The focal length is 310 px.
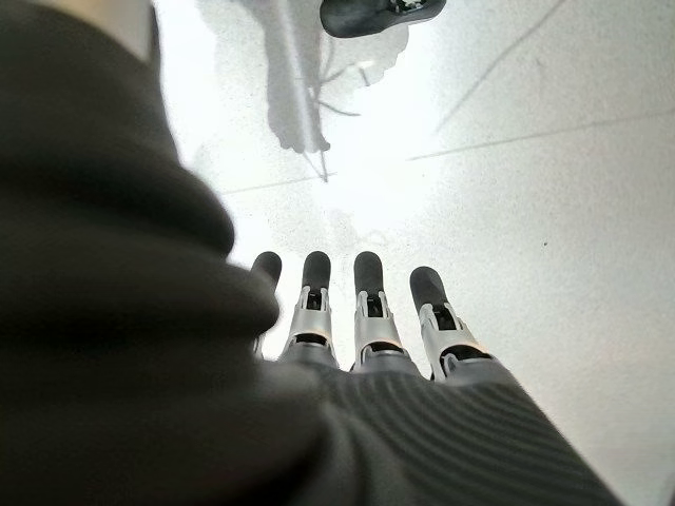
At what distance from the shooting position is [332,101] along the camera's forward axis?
49.6cm

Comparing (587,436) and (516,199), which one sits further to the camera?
(587,436)

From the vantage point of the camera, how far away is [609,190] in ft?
1.578

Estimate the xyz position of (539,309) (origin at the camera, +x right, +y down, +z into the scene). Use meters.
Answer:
(0.418, 0.097, 0.575)

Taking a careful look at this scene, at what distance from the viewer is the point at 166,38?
49.2cm

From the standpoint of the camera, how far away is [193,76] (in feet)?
1.669

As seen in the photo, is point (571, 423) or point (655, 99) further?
point (571, 423)

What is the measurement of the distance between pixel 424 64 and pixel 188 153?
40.7cm

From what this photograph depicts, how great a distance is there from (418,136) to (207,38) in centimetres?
36.4

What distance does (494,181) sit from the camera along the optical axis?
0.501 m

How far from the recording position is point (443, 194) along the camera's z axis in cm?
52.0

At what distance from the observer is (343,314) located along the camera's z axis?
0.647 m

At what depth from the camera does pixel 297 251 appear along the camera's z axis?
0.608 m

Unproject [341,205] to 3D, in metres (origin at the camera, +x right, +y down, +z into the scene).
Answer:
(0.053, -0.092, 0.560)

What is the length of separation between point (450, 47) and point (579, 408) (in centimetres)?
74.6

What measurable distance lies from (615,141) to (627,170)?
5.1 centimetres

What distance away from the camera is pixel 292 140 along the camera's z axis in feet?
1.734

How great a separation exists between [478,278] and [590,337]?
248 mm

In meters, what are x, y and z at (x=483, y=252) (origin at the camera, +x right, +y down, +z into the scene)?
(0.300, -0.007, 0.549)

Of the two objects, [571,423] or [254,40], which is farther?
[571,423]

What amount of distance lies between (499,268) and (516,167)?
174 mm
